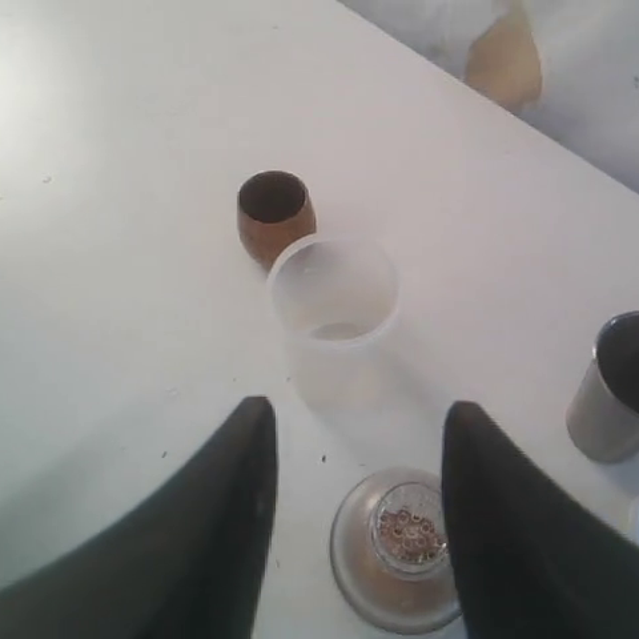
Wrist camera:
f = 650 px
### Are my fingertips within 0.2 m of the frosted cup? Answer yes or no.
no

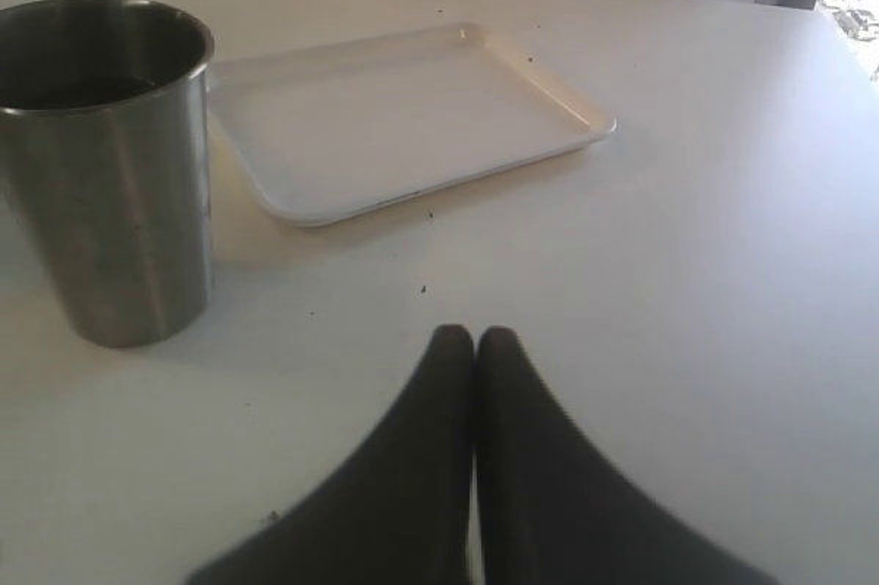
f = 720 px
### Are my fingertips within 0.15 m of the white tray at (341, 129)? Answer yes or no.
no

